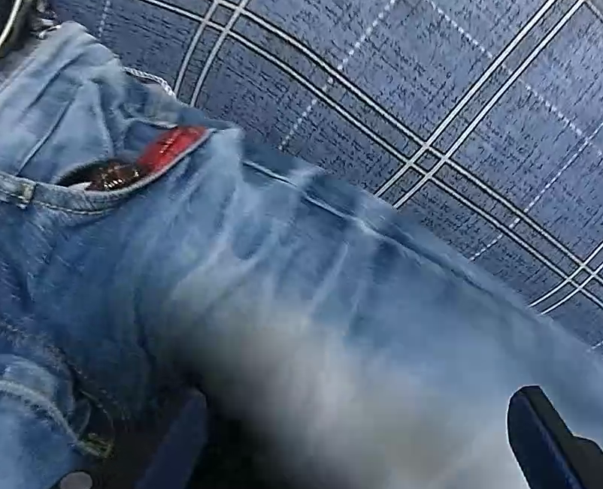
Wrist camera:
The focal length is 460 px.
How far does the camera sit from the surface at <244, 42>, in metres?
Approximately 0.264 metres.

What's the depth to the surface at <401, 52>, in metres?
Approximately 0.253 metres.

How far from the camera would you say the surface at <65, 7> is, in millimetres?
Approximately 266 millimetres.

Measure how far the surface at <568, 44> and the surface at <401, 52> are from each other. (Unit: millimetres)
Approximately 107 millimetres.

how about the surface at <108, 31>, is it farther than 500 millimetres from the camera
No.

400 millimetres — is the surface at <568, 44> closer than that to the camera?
Yes.

